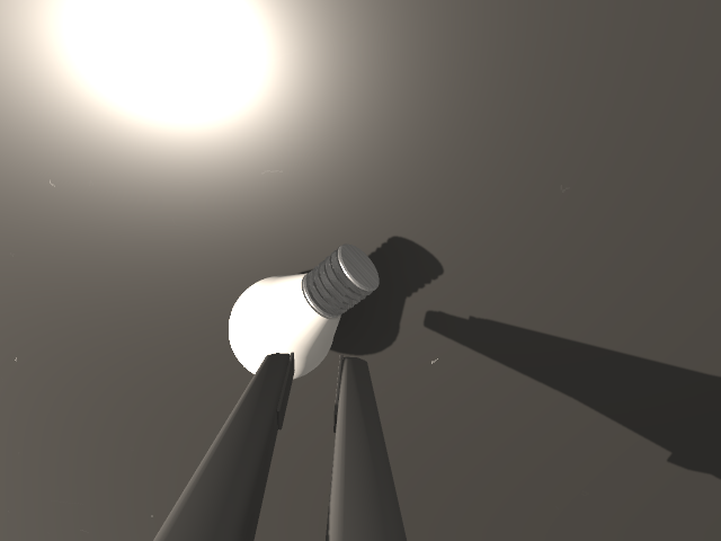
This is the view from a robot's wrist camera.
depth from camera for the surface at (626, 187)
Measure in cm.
Around 10.7 centimetres.

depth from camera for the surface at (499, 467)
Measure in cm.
Around 16.0 centimetres.

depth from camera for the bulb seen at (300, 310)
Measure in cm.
Around 11.9 centimetres.

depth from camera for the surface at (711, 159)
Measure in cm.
Around 9.9 centimetres.

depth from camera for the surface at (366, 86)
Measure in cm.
Around 11.3 centimetres.

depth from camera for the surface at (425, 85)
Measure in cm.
Around 10.9 centimetres.

